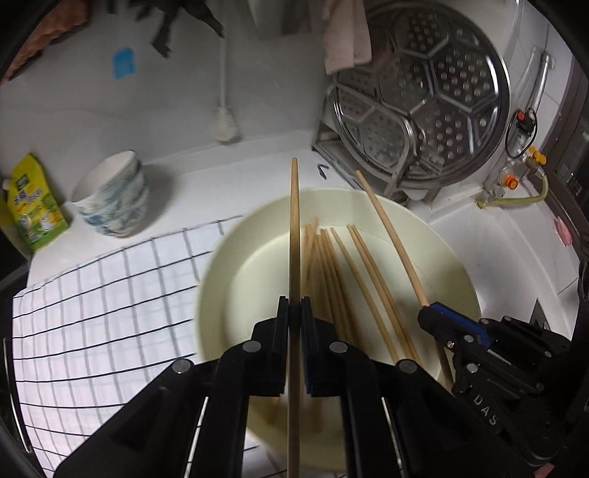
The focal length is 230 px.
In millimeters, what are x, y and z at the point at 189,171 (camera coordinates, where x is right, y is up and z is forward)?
(-195, 139, 371)

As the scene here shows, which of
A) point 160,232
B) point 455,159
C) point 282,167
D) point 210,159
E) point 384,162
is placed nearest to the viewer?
point 455,159

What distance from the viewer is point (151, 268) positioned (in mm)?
248

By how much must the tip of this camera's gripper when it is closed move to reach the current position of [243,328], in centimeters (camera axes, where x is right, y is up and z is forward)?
(-5.0, -4.7, 7.9)

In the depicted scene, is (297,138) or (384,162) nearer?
(384,162)

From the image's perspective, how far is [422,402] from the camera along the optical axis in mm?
48

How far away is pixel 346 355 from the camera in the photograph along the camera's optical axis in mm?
73

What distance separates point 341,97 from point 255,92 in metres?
0.154

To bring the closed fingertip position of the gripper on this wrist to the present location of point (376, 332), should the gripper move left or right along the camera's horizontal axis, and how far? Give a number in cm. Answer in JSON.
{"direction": "right", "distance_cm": 8.9}

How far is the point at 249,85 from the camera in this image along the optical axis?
303 millimetres

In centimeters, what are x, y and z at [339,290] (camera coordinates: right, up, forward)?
(5.0, -4.8, 24.1)

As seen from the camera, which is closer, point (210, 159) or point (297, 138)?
point (210, 159)

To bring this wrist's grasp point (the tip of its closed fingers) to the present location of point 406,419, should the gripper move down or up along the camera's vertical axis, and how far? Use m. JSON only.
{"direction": "down", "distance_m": 0.017}

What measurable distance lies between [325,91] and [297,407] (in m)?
0.461

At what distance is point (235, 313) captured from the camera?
217 mm

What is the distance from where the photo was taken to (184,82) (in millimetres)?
248

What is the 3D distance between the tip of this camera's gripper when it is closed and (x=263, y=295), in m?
0.109

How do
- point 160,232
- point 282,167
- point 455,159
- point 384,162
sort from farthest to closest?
point 282,167 → point 384,162 → point 160,232 → point 455,159

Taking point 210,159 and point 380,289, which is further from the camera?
point 210,159

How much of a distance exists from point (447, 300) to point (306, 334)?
24.2cm

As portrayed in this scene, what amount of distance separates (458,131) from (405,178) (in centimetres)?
11.3

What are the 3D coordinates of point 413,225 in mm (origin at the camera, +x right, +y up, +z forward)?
(153, 27, 259)

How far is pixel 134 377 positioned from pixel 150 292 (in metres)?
0.109

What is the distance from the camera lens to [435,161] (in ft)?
0.793

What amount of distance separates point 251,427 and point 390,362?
0.154 metres

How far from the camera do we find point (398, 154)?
0.915 ft

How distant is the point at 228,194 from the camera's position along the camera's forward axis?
35.4 cm
